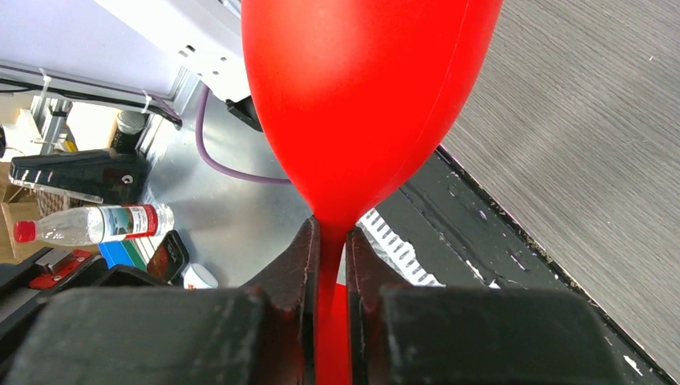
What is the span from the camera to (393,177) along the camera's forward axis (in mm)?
111

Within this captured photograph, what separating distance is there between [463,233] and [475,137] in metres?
0.105

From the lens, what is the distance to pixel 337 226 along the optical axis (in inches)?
5.09

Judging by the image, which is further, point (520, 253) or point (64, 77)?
point (64, 77)

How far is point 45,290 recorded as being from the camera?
0.111 metres

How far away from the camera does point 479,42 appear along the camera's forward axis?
0.093 metres

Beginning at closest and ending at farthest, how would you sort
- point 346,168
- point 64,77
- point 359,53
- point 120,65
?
point 359,53
point 346,168
point 64,77
point 120,65

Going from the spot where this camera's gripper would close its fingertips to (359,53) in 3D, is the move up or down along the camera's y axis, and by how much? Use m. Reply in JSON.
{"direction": "up", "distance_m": 0.052}

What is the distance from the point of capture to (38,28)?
1.547 feet

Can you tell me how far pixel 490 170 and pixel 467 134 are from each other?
0.153 feet

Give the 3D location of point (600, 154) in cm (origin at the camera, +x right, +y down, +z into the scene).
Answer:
(23.6, -3.6, 31.3)

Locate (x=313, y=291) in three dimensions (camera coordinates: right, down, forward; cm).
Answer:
(-0.7, 2.5, 9.0)

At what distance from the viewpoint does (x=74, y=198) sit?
2.278 ft

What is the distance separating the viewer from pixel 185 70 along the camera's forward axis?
0.642 m

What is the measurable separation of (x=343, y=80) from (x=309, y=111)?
14mm

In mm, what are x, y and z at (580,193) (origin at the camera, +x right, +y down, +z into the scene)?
(224, 0, 323)

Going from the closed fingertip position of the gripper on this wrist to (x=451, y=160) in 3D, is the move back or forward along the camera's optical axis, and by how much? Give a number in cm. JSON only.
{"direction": "forward", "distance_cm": 23.8}

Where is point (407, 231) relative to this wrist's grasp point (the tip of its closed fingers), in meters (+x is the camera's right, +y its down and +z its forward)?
(0.081, 0.028, 0.264)

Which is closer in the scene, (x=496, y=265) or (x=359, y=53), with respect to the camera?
(x=359, y=53)

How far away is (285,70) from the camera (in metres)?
0.099

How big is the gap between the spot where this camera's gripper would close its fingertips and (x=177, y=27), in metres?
0.228

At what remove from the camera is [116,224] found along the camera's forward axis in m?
0.583

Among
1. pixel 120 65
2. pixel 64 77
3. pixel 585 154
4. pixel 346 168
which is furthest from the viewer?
pixel 120 65

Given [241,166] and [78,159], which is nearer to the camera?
[241,166]

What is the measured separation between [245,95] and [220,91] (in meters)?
0.024

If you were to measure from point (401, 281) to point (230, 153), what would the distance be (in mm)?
542

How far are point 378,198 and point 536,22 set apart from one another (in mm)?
331
